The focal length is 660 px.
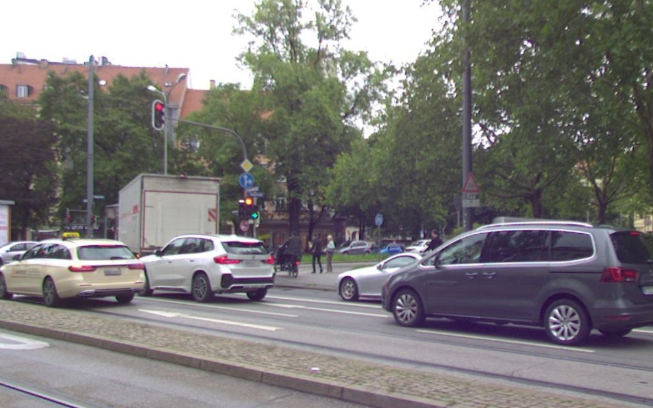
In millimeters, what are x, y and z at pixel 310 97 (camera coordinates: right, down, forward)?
(-1256, -8780, 56710)

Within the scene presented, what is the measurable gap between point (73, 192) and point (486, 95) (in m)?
42.9

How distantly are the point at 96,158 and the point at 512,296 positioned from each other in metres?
50.2

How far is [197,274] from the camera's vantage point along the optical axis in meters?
16.2

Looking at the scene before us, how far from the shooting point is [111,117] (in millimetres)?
56843

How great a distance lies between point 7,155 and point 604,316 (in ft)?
175

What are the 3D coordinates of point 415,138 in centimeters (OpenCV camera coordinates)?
(434, -306, 3158)

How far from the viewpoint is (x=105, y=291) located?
1447 cm

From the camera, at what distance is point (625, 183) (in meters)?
45.8

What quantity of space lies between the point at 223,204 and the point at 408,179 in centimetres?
1684

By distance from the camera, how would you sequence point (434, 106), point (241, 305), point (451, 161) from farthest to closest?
1. point (434, 106)
2. point (451, 161)
3. point (241, 305)

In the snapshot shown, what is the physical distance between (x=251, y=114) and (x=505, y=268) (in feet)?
184

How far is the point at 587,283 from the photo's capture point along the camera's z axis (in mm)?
8739

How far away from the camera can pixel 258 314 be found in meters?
13.2

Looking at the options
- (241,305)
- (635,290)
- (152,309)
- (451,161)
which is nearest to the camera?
(635,290)

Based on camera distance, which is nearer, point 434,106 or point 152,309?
point 152,309

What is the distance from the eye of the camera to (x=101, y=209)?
55.8 m

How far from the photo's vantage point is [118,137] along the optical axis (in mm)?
56137

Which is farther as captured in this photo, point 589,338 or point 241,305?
point 241,305

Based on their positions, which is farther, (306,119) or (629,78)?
(306,119)

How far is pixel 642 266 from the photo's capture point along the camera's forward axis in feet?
27.8

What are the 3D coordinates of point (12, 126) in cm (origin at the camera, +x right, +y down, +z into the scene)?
(-2552, -615, 5673)

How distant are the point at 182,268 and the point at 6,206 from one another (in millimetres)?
39660
